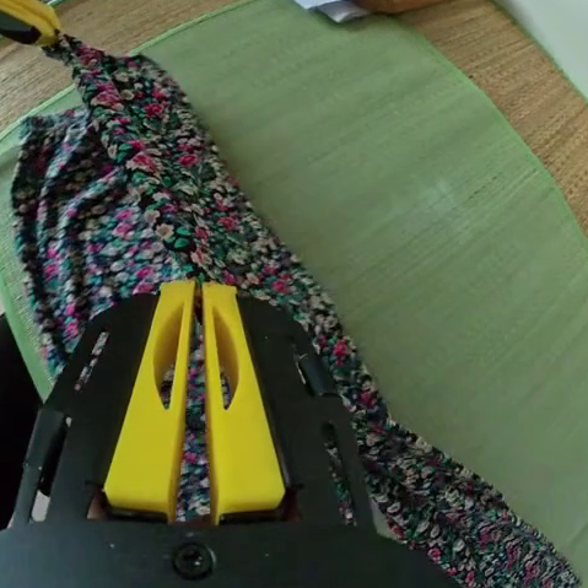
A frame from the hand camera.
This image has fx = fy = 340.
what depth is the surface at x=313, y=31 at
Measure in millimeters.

311 mm

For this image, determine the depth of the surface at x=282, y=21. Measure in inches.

12.2 in

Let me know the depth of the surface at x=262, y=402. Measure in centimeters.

7.8 cm

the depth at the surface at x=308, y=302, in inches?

9.5 in

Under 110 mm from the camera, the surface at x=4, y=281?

no

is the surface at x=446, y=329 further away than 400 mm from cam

no

